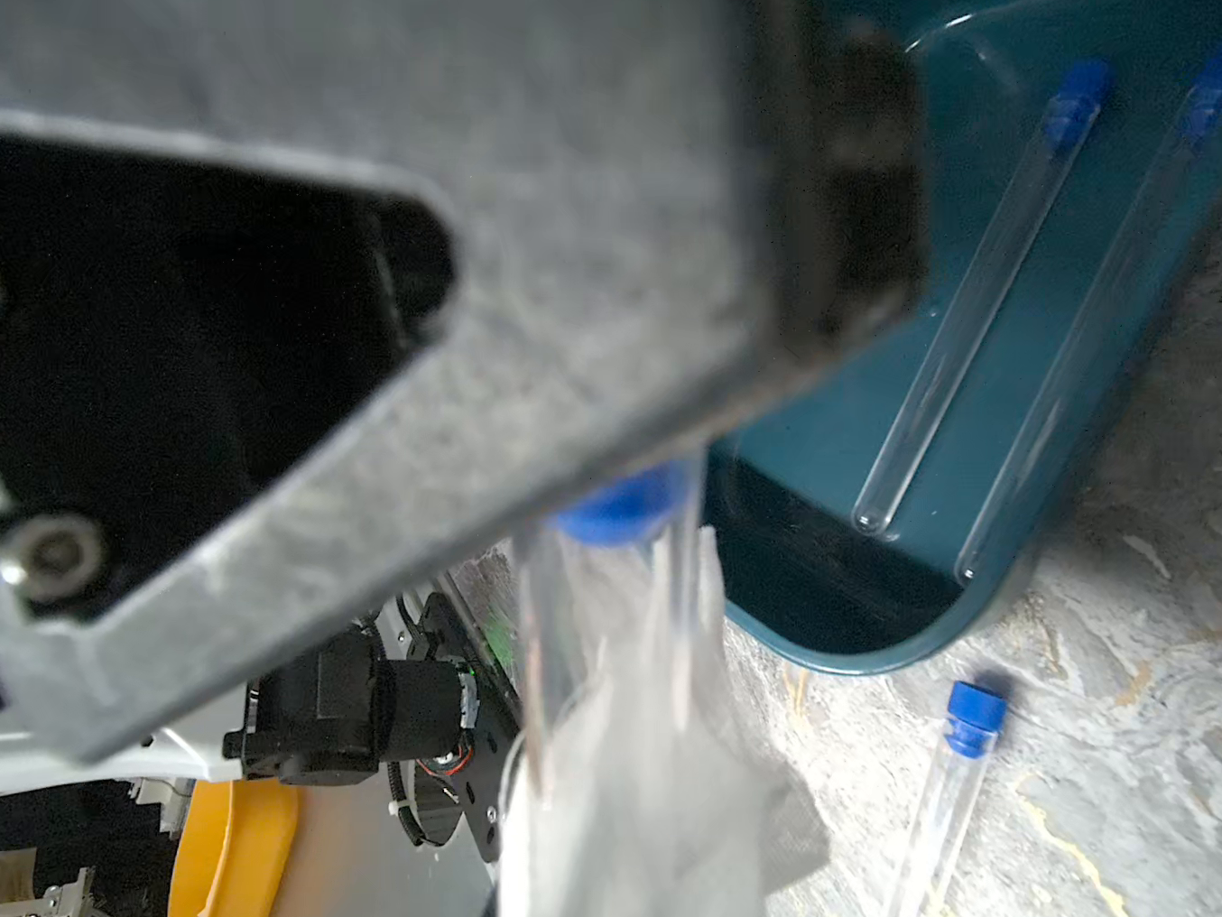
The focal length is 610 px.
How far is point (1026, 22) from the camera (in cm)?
22.1
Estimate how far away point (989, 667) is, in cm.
20.1
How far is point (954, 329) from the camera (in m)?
0.224
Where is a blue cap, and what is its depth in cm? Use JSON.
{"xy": [975, 708], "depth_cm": 19.2}
